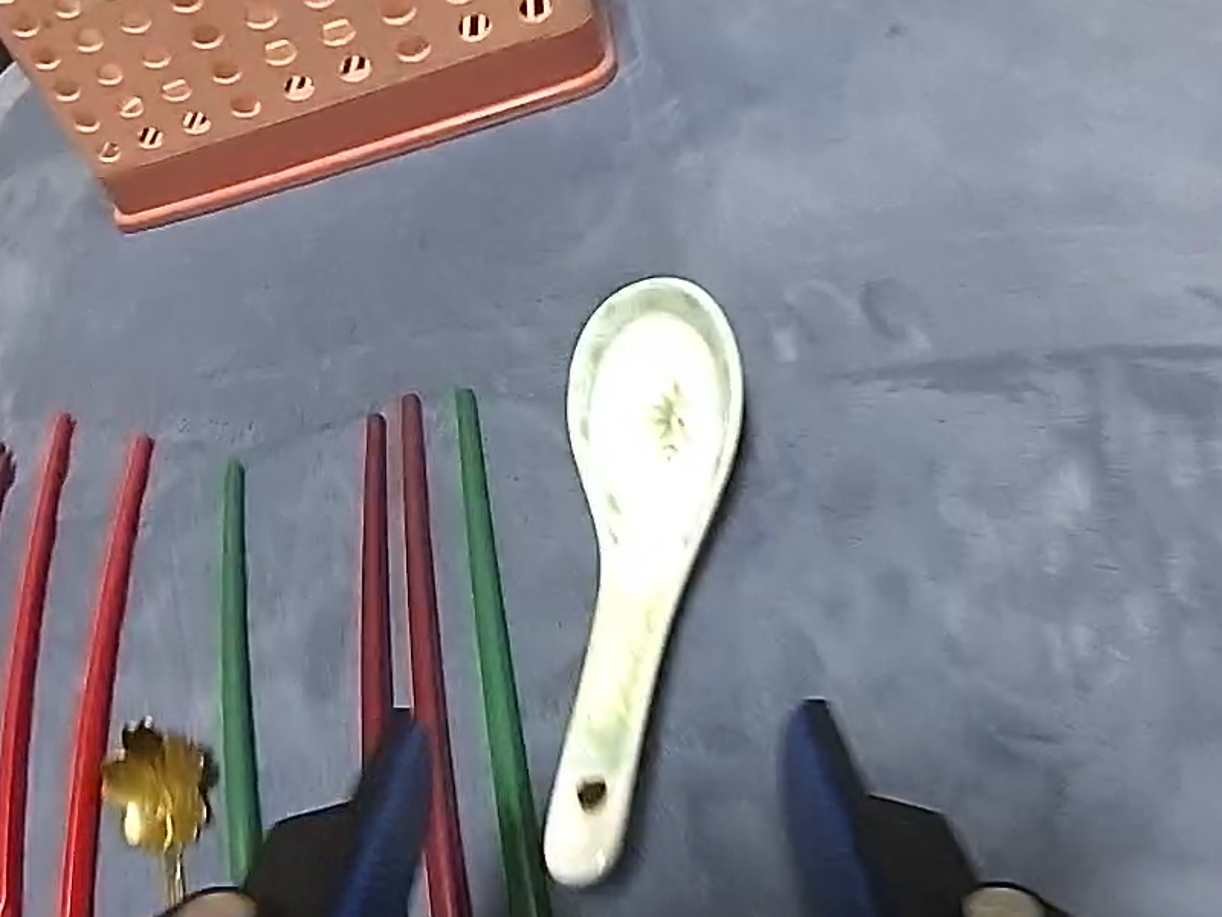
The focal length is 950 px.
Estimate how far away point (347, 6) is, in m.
0.24
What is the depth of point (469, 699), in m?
0.18
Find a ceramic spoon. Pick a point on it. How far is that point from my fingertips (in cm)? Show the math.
Where the fingertips would meet: at (619, 762), depth ≈ 12.9 cm
Ceramic spoon: at (660, 422), depth ≈ 19.2 cm
Ahead = object depth − fingertip depth = 19.2 − 12.9 = 6.3 cm
Right of the fingertips ≈ 0.9 cm
Down from the fingertips ≈ -5.2 cm
Distance = √(ahead² + right² + down²) = √(6.3² + 0.9² + (-5.2)²) = 8.2 cm
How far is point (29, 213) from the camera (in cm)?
33.5
